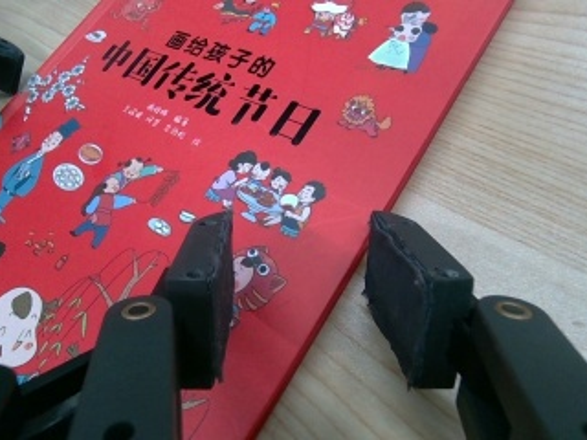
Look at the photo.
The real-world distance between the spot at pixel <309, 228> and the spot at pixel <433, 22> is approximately 10 cm.
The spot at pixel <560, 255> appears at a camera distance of 11 cm.
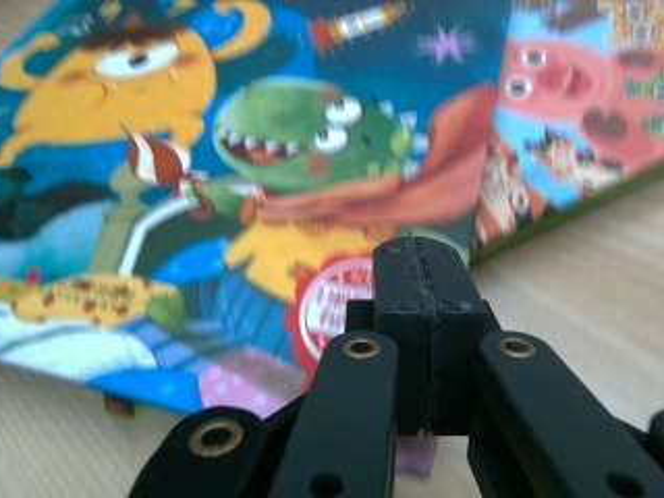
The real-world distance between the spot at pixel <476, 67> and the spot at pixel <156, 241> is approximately 12 cm.
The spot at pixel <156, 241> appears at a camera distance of 14 cm.
